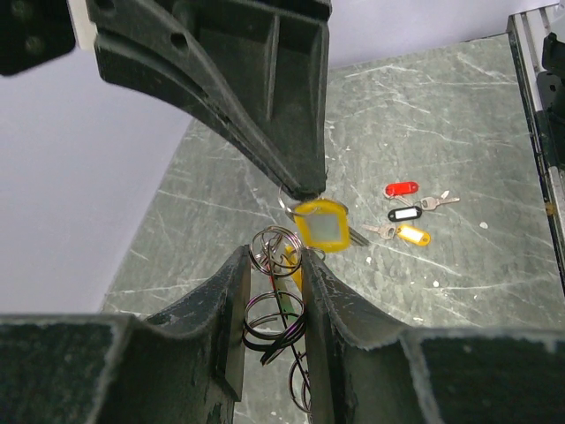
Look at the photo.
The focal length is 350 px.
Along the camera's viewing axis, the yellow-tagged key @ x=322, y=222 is 14.7 cm out.
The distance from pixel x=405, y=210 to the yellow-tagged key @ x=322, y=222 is 40.6 cm.
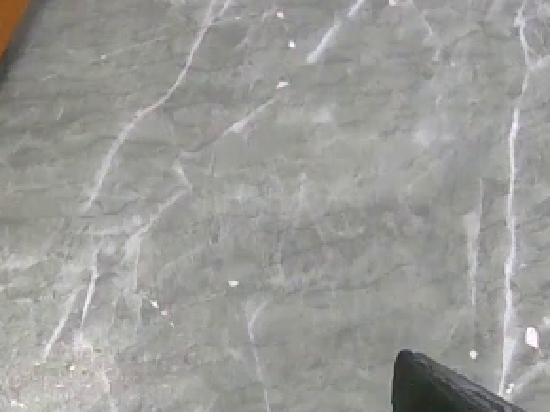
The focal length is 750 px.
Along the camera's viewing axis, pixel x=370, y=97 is 28.8 cm out.
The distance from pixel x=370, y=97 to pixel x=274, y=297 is 9.0 cm.
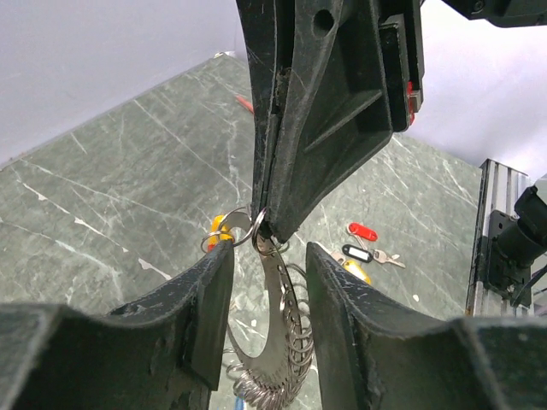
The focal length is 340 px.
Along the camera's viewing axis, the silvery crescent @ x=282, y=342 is 14.3 cm out.
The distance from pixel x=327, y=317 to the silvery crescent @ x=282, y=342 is 6.4 cm.
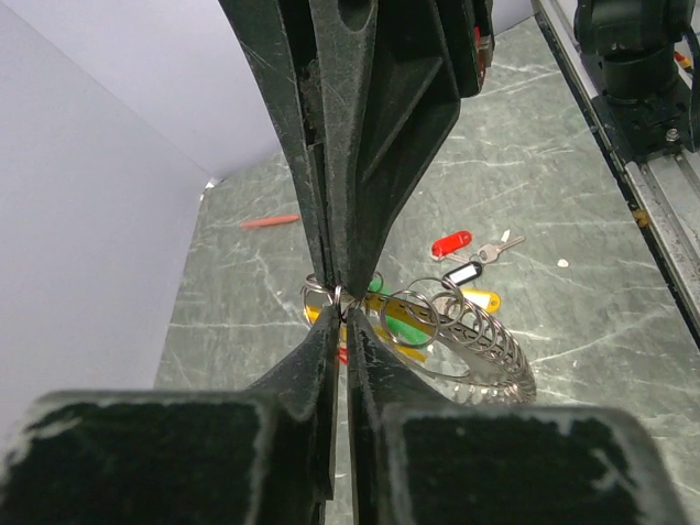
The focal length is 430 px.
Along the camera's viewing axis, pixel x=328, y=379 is 9.2 cm out.
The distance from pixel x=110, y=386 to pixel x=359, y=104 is 70.0 cm.
